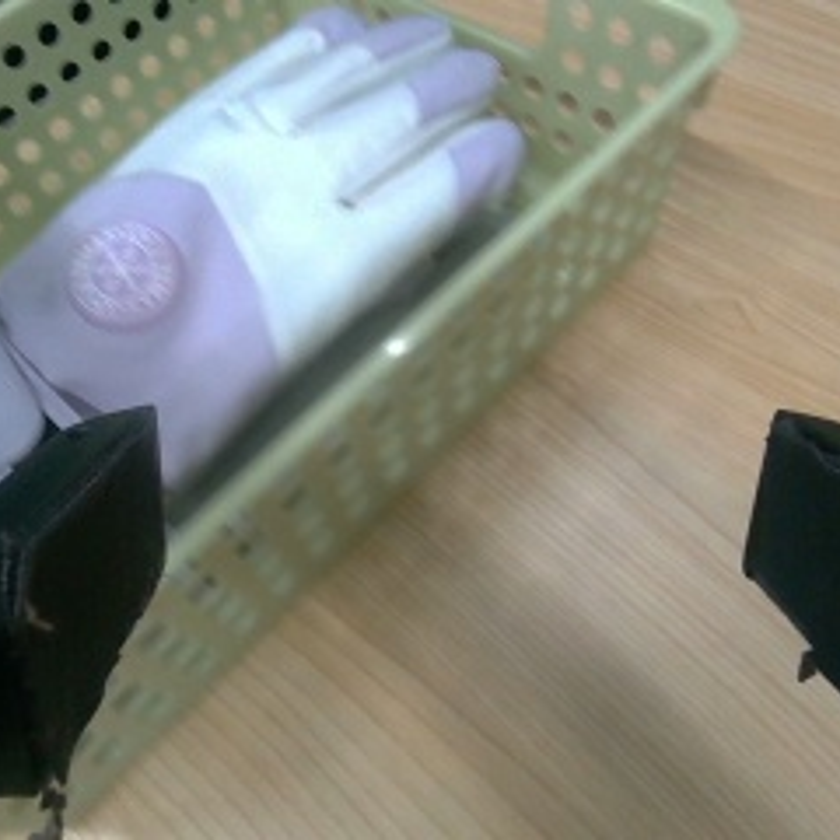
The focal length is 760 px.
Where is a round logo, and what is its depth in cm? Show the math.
Pixel: (110, 274)
Edges: (71, 274), (180, 274)
Size in the image = 180 - 71 = 109 px
Real size ≈ 2.9 cm
Depth = focal length × real size / size in the image = 760 × 2.9 / 109 = 20.2 cm
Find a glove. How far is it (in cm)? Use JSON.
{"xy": [236, 194], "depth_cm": 20.8}
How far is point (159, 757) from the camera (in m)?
0.210
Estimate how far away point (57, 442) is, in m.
0.083
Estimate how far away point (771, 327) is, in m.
0.250
